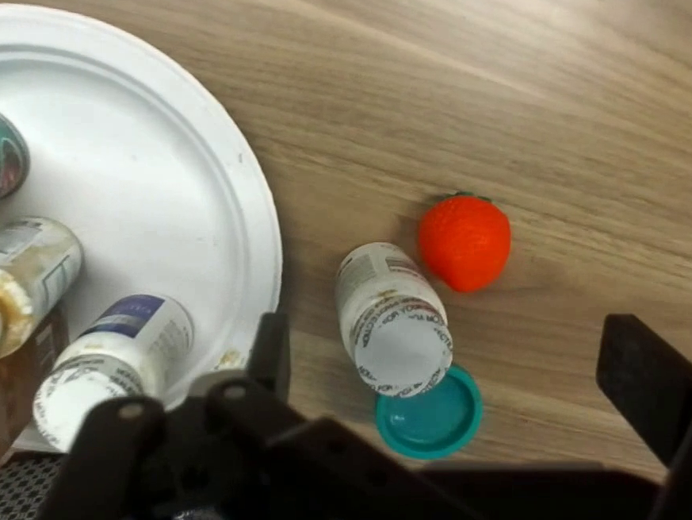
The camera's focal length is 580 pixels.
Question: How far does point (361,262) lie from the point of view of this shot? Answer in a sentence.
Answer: The distance between the lens and point (361,262) is 281 millimeters.

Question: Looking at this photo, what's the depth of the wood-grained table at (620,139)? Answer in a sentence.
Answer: The depth at the wood-grained table at (620,139) is 298 millimeters.

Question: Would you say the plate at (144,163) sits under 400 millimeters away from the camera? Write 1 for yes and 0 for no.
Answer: 1

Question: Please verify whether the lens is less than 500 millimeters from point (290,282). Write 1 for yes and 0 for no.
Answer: 1

